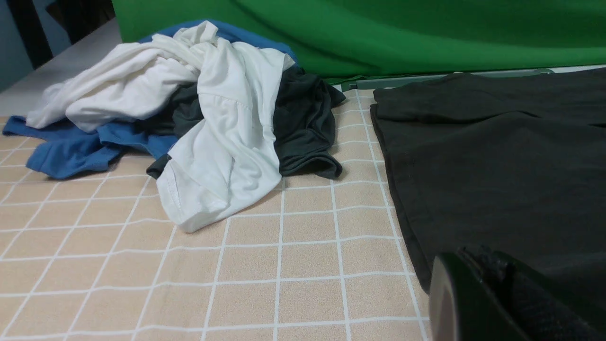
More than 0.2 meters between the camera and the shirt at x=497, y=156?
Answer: yes
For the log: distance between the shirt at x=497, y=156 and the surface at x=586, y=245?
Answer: ~0.127 meters
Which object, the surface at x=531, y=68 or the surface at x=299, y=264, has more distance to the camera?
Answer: the surface at x=531, y=68
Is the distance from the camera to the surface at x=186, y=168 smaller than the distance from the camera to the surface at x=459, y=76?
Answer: yes
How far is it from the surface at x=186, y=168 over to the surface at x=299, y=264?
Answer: ~0.162 meters
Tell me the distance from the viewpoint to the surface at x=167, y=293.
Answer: ~0.313 meters
